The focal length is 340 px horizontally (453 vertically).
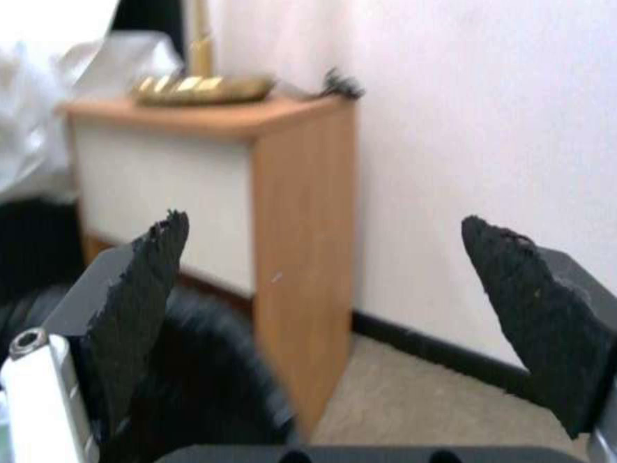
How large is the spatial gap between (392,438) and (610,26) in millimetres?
598

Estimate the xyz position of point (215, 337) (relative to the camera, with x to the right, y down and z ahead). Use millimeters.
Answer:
(-64, 55, 233)

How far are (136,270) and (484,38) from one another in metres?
0.659

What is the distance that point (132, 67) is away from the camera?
74.6cm

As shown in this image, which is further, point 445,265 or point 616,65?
point 445,265

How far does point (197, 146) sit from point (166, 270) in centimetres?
32.8

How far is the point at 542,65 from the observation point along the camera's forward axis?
1.825 ft

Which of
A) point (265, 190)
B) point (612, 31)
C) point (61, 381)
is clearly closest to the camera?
point (61, 381)

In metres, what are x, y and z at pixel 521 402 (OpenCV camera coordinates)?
(0.421, 0.254, 0.679)

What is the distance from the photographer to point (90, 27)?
62.2 centimetres

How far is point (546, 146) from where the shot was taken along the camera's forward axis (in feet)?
1.906

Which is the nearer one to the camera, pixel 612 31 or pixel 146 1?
pixel 612 31

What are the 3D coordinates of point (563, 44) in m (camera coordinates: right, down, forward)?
(0.401, -0.220, 0.538)

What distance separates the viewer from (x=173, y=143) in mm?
422

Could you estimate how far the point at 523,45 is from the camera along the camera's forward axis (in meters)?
0.562

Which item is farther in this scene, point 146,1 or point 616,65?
point 146,1

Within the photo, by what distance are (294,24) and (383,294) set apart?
19.65 inches

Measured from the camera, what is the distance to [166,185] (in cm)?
45.2

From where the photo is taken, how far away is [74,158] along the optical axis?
0.533 meters

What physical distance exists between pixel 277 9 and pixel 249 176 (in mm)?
492

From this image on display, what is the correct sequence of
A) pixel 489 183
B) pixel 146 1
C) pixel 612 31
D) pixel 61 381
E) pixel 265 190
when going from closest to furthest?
pixel 61 381
pixel 265 190
pixel 612 31
pixel 489 183
pixel 146 1

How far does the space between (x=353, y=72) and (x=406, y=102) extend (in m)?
0.119

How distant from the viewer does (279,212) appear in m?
0.437
